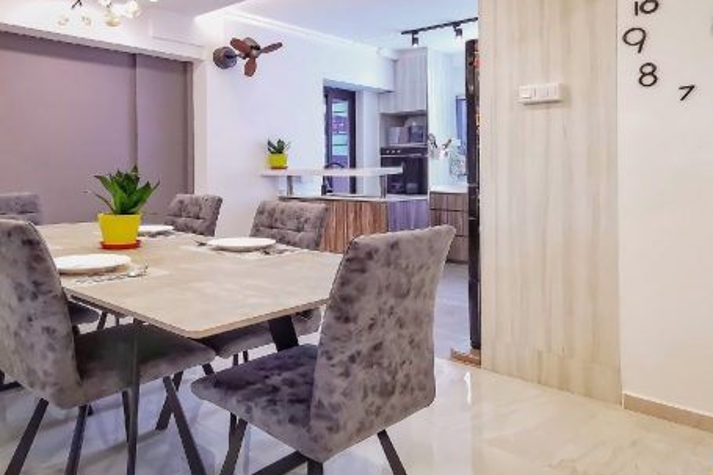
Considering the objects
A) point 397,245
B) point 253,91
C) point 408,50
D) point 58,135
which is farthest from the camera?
point 408,50

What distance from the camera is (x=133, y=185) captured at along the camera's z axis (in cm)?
229

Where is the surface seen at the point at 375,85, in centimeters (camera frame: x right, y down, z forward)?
(20, -185, 690)

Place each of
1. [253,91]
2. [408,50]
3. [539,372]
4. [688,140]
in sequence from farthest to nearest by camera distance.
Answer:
[408,50] → [253,91] → [539,372] → [688,140]

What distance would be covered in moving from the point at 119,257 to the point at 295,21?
4.19 meters

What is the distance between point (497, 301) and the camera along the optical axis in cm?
316

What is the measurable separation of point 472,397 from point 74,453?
72.7 inches

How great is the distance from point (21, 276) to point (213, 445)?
1084 mm

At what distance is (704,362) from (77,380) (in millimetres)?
2445

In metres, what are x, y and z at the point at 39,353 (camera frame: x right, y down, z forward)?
(-0.91, 0.33, 1.55)

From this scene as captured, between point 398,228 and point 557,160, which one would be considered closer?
point 557,160

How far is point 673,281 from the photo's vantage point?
2.62 m

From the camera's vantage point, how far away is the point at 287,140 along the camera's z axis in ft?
18.5

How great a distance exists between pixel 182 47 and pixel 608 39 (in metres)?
3.27

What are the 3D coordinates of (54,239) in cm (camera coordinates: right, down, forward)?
(-142, 1, 253)

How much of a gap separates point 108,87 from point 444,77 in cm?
424

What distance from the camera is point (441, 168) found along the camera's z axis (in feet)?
23.9

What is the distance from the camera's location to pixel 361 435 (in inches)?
56.9

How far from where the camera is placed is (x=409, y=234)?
4.64ft

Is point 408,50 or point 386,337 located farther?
point 408,50

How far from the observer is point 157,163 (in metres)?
4.73

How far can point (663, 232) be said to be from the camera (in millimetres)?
2628

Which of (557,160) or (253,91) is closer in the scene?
(557,160)
